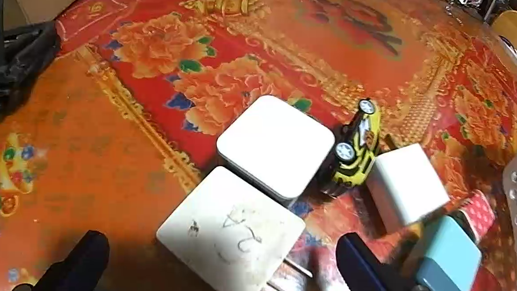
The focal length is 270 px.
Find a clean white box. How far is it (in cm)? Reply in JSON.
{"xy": [275, 146], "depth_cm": 13.3}
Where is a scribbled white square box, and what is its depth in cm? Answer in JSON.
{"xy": [230, 234], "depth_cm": 11.6}
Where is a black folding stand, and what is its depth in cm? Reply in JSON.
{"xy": [1, 53], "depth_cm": 16.8}
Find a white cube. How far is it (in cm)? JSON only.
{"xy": [405, 186], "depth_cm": 12.7}
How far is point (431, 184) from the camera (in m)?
0.128
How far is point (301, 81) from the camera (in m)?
0.211
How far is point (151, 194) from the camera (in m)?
0.160
